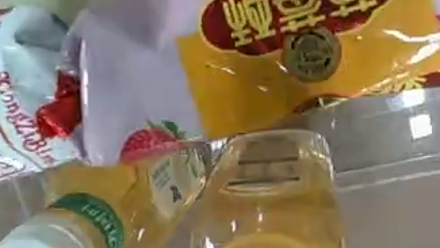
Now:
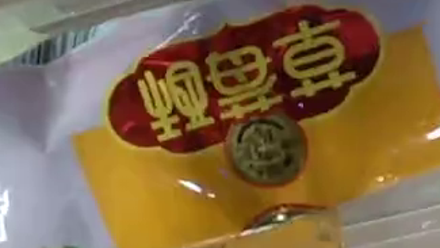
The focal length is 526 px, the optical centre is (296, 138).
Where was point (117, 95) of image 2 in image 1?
[207, 12]
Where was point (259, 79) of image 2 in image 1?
[309, 3]
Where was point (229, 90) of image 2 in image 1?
[288, 10]
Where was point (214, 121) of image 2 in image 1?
[276, 32]
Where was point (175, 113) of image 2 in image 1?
[247, 26]
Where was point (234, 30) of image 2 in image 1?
out of view
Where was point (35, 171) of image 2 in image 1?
[147, 65]
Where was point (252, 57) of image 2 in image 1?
out of view
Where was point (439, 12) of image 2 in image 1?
out of view
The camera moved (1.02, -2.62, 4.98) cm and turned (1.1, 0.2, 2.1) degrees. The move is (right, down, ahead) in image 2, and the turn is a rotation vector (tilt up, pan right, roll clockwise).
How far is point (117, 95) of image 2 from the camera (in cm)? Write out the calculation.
Same point in image 1: (207, 12)
Lens distortion: small
Without the rotation = (207, 12) rotated by (-1.1, -0.2, -2.1) degrees = (201, 26)
Parallax in x = 201 - 117 = 84 px
Pixels from centre = 201 - 296 = -95 px
Depth = (focal length · move right - pixels from centre · move ahead) / parallax = (526 · 1.02 - (-95) · 4.98) / 84 = (536.52 - (-473.1)) / 84 = 1009.62 / 84 = 12.0 cm
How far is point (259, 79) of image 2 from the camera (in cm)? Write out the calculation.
Same point in image 1: (309, 3)
Lens distortion: small
Without the rotation = (309, 3) rotated by (-1.1, -0.2, -2.1) degrees = (302, 13)
Parallax in y = 13 - 79 = -66 px
Pixels from centre = 13 - 138 = -125 px
Depth = (focal length · move down - pixels from centre · move ahead) / parallax = (526 · (-2.62) - (-125) · 4.98) / (-66) = (-1378.12 - (-622.5)) / (-66) = -755.62 / (-66) = 11.4 cm
